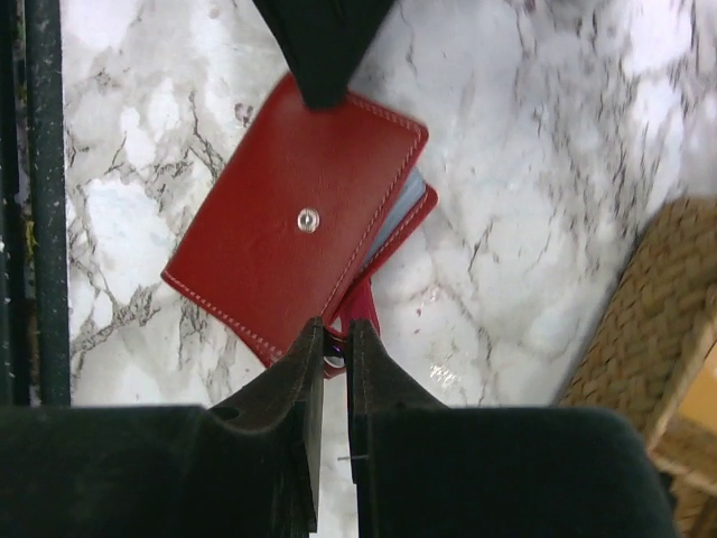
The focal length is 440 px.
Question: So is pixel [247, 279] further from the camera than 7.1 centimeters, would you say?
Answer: Yes

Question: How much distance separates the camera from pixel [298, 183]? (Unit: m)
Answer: Approx. 0.169 meters

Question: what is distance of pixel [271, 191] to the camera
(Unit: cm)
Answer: Approx. 17.2 centimeters

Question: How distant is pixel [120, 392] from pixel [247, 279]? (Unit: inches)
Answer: Approx. 3.9 inches

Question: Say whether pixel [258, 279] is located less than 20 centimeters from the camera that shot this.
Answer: Yes

